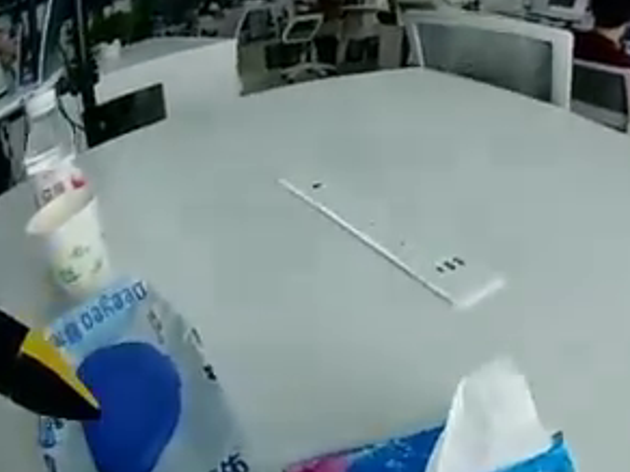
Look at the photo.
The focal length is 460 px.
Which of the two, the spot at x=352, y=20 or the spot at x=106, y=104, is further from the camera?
the spot at x=352, y=20
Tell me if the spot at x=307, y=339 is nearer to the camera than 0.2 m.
no
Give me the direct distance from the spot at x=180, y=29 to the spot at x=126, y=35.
~0.70 m
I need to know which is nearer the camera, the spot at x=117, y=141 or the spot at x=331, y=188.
the spot at x=331, y=188
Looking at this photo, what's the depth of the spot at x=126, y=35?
~4.25 m
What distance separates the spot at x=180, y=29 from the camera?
~4.75 m
